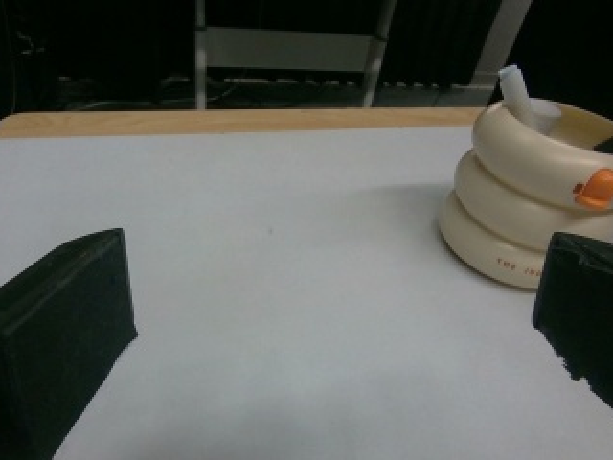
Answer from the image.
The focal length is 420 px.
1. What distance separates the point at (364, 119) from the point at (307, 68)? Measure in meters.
roughly 1.357 meters
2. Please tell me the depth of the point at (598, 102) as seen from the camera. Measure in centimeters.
roughly 114.3 centimeters
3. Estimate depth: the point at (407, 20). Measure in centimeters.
roughly 215.6 centimeters
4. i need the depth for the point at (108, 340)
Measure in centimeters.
roughly 7.8 centimeters
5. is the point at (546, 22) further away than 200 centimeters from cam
nope
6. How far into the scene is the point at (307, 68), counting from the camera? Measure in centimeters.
roughly 176.0 centimeters
